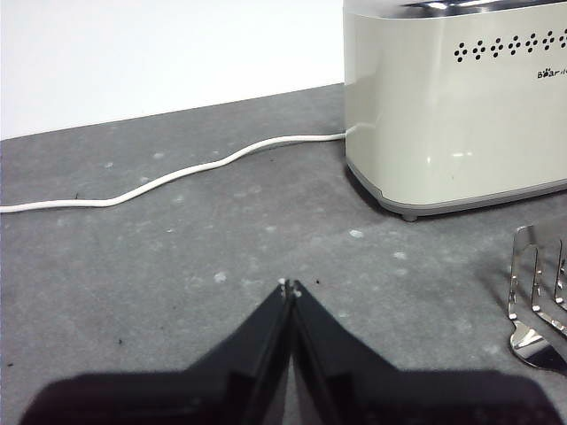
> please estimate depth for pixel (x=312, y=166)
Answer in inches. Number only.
19.0
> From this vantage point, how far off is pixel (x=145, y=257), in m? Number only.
0.362
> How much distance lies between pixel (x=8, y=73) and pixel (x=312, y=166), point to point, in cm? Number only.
52.7
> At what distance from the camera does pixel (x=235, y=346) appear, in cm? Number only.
8.8
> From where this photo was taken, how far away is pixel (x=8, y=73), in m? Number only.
0.640
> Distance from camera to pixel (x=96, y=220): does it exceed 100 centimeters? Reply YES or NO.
NO
